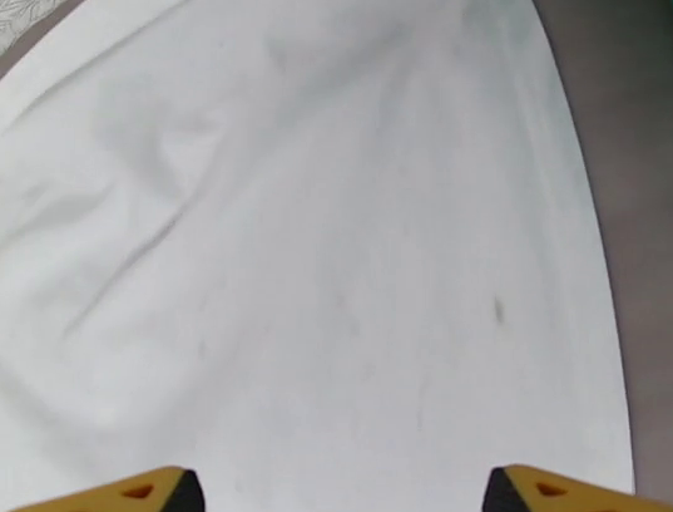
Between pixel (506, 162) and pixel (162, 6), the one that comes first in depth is pixel (506, 162).
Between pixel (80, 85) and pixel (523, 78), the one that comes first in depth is pixel (523, 78).
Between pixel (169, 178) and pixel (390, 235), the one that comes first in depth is pixel (390, 235).
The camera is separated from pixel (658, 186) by 19.0 cm.
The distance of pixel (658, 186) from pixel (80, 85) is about 34.5 cm.
